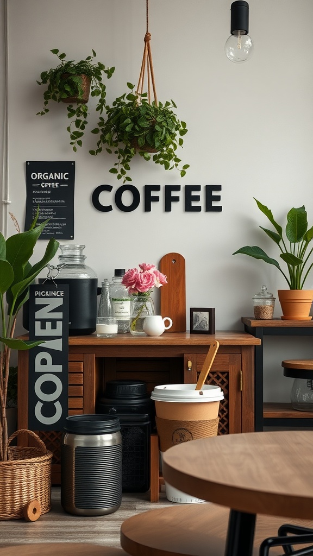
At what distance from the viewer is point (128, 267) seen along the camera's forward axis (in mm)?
3648

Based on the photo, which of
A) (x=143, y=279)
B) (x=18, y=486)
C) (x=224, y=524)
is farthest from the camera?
(x=143, y=279)

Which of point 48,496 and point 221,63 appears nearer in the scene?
point 48,496

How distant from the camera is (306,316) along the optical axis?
3.33 meters

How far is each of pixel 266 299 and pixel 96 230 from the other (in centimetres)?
116

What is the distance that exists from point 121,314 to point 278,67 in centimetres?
186

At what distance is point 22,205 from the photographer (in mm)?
3684

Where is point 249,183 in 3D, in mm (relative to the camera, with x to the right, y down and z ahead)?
(594, -601, 3645)

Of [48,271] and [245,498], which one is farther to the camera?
[48,271]

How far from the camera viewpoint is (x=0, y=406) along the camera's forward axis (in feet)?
10.0

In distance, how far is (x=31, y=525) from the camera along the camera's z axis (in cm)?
260

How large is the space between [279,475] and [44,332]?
2.14 m

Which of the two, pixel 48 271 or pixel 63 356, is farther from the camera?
pixel 48 271

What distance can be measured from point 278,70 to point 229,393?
207 cm

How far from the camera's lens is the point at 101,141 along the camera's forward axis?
12.0 ft

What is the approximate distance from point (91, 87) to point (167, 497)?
2466 mm

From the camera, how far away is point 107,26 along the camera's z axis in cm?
368

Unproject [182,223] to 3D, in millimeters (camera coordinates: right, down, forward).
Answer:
(165, -345, 3645)

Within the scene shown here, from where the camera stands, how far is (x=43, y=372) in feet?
10.1

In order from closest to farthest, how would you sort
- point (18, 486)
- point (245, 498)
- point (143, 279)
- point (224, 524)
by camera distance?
point (245, 498)
point (224, 524)
point (18, 486)
point (143, 279)

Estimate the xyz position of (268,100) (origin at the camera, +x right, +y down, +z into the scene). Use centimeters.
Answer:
(72, -114, 365)

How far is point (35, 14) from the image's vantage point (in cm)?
369

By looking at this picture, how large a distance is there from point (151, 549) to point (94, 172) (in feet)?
8.37
